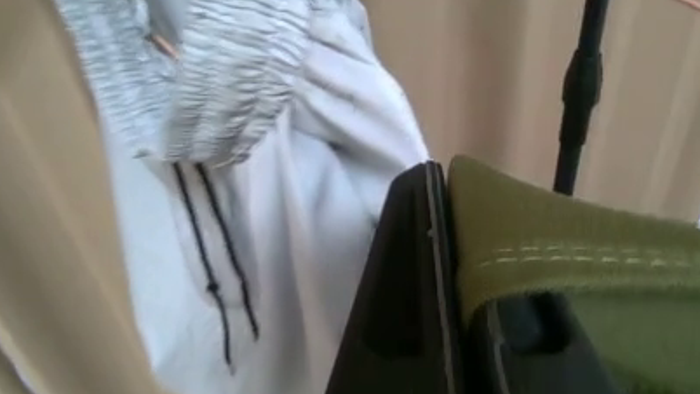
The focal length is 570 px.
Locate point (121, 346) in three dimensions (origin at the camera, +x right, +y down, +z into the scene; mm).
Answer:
(-283, 186, 727)

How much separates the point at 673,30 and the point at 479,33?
13.36 inches

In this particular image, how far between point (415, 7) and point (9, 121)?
1.346 feet

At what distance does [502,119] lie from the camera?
2.478 ft

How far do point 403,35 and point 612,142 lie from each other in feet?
1.423

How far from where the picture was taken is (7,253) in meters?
0.594

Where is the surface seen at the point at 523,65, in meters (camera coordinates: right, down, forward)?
(0.225, -0.170, 0.720)

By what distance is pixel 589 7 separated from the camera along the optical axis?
1.313 feet

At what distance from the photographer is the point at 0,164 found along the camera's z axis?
550mm

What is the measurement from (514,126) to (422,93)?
16.5 cm

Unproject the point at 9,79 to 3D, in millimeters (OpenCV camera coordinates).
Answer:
(-290, -101, 512)

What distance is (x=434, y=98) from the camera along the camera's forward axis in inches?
27.47

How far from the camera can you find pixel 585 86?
424mm

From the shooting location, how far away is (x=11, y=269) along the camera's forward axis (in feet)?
1.981

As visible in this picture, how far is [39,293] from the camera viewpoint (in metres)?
0.629

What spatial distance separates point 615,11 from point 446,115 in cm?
27.7

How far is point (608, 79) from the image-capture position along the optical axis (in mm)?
798

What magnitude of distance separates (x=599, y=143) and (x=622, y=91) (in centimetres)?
8.9
